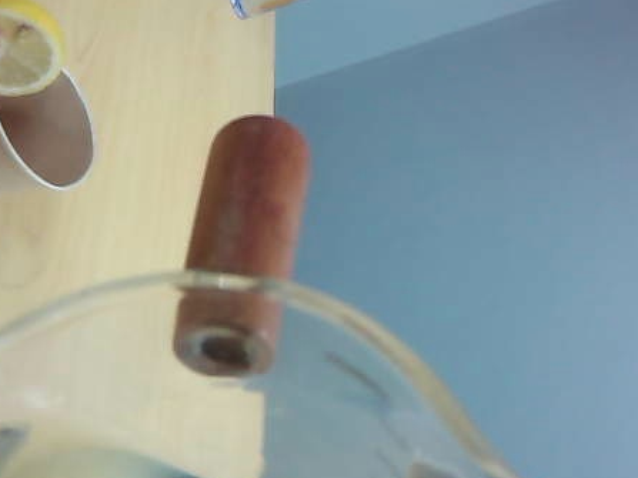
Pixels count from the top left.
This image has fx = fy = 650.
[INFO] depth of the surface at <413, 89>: 238 cm
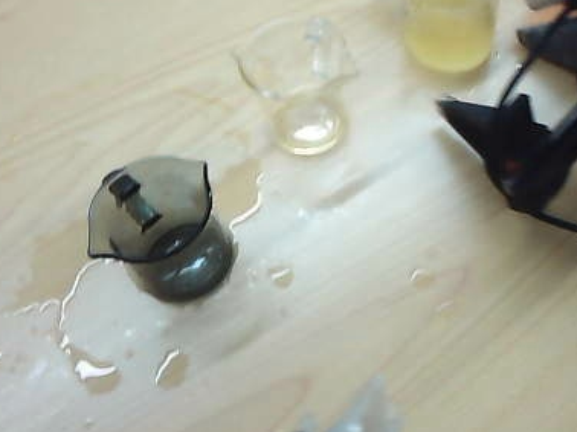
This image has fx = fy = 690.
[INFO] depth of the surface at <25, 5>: 52 cm
